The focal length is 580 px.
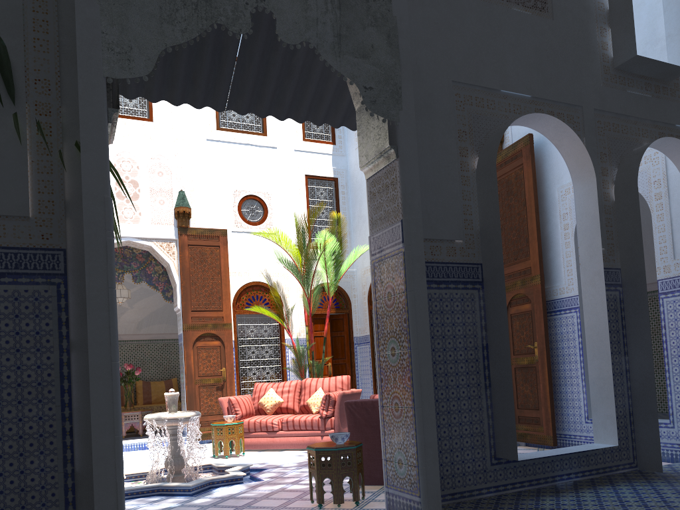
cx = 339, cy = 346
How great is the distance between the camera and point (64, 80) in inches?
82.0

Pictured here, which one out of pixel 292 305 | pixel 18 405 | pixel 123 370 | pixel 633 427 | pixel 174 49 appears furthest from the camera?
pixel 123 370

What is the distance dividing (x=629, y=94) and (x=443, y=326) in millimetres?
1922

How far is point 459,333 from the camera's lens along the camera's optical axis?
2.73m

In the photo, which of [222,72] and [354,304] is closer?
[222,72]

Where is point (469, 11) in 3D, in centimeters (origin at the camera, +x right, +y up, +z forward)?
(64, 166, 288)

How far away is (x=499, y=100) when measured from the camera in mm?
2932

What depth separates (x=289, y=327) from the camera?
6662 millimetres

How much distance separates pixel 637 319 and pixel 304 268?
165 inches

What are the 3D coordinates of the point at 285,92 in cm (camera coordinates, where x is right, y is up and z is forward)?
(-29, 134, 307)

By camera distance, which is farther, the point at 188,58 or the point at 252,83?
the point at 252,83

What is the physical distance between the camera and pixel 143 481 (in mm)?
4473

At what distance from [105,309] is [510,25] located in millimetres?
2516

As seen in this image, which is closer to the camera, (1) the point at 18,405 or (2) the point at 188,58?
(1) the point at 18,405

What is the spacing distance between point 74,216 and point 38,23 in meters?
0.68

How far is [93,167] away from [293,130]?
6114mm

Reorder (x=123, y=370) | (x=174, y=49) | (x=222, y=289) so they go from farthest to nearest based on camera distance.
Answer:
(x=123, y=370), (x=222, y=289), (x=174, y=49)

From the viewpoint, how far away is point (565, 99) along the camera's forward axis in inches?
123

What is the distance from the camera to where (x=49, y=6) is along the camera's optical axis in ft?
6.78

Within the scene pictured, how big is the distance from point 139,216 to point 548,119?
16.4 ft

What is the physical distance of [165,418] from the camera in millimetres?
4084

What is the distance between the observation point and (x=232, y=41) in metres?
2.76

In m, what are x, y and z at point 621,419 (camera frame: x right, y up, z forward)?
(1.52, -0.39, 3.14)
